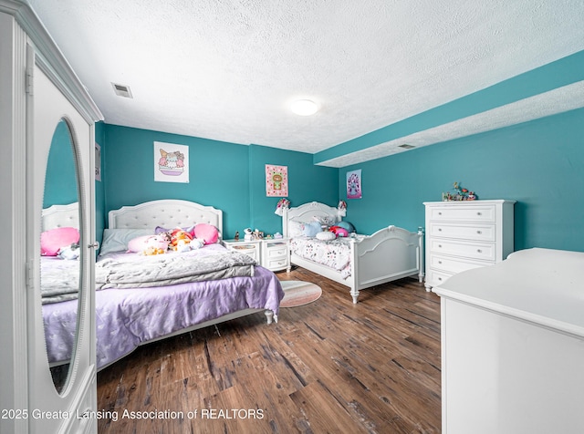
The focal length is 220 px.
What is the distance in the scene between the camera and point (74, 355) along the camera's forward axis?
85 cm

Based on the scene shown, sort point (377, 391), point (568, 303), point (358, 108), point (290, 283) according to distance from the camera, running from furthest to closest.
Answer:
point (290, 283)
point (358, 108)
point (377, 391)
point (568, 303)

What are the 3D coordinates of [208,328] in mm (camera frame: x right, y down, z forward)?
(-845, 1131, 2275)

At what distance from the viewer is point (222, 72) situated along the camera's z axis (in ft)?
6.57

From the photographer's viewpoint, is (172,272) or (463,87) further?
(463,87)

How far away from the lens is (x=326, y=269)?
3422mm

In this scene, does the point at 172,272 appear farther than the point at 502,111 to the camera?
No

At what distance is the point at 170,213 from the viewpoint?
11.8ft

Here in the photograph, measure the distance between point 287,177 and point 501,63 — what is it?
3.34m

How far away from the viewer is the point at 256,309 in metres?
2.22

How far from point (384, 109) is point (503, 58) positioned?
1.11m

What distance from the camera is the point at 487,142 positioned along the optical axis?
9.67 feet

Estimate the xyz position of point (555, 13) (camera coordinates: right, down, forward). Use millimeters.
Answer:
(1657, -1284, 1415)

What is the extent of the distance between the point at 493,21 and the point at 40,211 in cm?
252

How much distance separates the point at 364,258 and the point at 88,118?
2.85m

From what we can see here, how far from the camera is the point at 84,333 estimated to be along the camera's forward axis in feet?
3.04

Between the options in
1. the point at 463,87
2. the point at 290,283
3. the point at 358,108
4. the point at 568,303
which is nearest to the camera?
the point at 568,303

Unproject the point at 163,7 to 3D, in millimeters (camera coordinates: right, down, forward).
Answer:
(-782, -1277, 1371)

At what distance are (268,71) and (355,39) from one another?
76 centimetres

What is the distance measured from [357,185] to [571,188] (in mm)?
2977

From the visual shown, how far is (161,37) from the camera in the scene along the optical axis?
1.61 metres

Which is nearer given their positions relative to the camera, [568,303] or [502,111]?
[568,303]

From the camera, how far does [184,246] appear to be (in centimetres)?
291
